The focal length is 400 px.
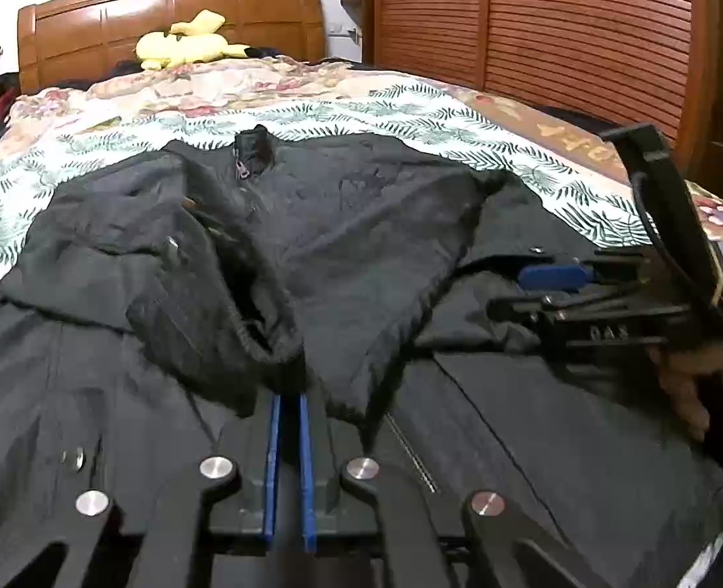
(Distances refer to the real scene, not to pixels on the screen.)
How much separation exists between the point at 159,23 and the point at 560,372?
6.245 ft

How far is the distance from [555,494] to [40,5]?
2.167 meters

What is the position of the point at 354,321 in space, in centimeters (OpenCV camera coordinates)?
(-0.3, 1.5, 21.9)

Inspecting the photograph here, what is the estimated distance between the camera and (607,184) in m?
0.534

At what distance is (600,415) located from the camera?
183 millimetres

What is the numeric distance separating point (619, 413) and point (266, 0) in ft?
6.661

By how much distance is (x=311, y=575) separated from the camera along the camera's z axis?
4.72 inches

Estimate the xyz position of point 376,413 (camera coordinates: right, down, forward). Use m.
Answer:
(0.008, 0.057, 0.186)

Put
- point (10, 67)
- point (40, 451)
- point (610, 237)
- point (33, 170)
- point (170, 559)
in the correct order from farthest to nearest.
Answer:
1. point (10, 67)
2. point (33, 170)
3. point (610, 237)
4. point (40, 451)
5. point (170, 559)

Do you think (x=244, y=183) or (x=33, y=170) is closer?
(x=244, y=183)

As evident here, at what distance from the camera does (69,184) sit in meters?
0.373

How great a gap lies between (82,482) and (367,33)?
73.90 inches

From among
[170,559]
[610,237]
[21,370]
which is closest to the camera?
[170,559]

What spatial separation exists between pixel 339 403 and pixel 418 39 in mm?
1525

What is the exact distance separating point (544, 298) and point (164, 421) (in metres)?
0.213

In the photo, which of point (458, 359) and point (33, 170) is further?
point (33, 170)

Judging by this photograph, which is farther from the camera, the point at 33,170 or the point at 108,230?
the point at 33,170

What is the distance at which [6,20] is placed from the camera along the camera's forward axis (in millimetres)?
935

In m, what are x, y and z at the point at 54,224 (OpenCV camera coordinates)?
(-0.286, -0.066, 0.293)

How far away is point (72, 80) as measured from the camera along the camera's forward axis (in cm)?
115.7

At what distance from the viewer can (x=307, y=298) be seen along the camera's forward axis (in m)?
0.238

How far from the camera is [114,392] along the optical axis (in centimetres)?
17.5

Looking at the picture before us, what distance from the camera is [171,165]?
0.446m
